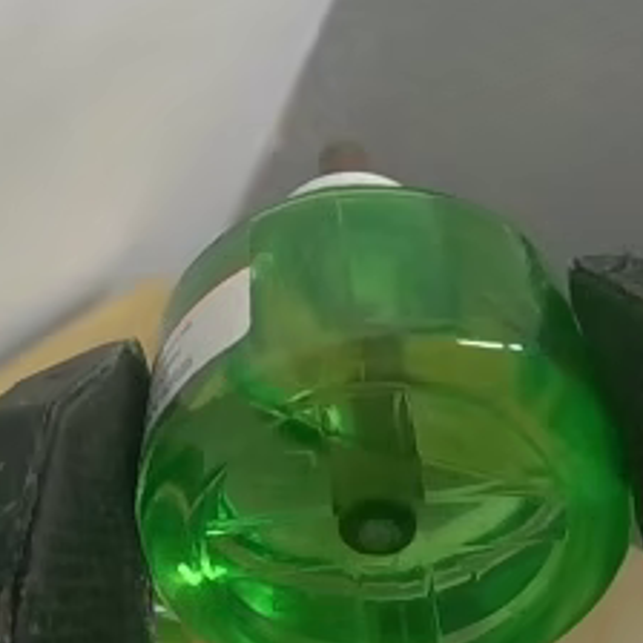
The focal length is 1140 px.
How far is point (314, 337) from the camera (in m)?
0.090
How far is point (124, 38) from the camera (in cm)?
41.1
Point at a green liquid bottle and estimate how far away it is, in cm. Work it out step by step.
Position in the image: (383, 492)
Opposite edges: (147, 433), (615, 433)
Size in the image = 615 − 147 = 468 px
Actual size ≈ 3.9 cm
Distance from the camera = focal length × actual size / size in the image = 1140 × 3.9 / 468 = 9.5 cm
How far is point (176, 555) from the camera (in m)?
0.098
